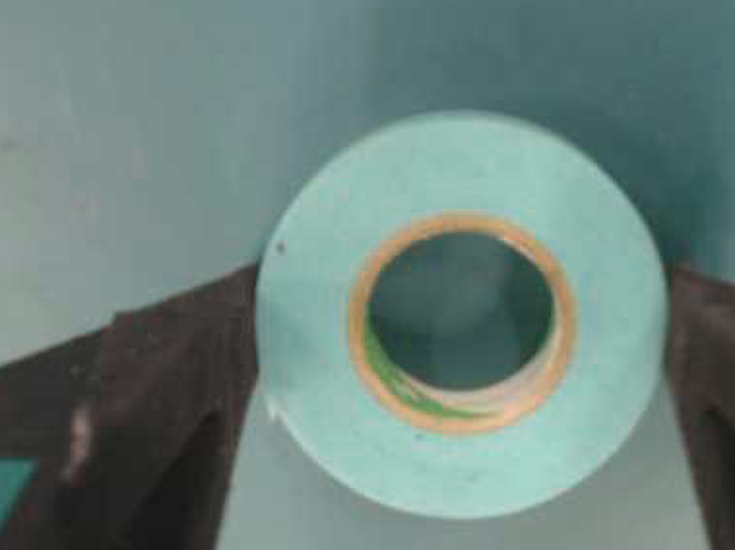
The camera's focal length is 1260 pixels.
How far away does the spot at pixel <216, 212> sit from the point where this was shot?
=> The camera is 173 millimeters from the spot at pixel <216, 212>.
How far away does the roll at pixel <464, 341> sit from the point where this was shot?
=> The camera is 175 millimeters from the roll at pixel <464, 341>.
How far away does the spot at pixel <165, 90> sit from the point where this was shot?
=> The camera is 170 millimeters from the spot at pixel <165, 90>.
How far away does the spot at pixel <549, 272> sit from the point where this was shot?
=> The camera is 160 millimeters from the spot at pixel <549, 272>.
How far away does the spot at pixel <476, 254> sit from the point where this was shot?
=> The camera is 172 millimeters from the spot at pixel <476, 254>.
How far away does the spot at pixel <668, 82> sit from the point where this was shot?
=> The camera is 164 millimeters from the spot at pixel <668, 82>.
